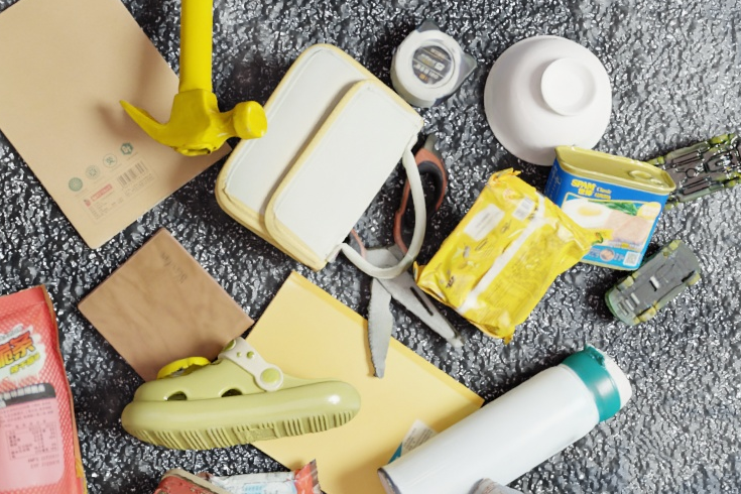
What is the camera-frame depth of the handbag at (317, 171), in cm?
77.1
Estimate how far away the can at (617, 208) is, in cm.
79.5
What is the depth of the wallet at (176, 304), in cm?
78.5
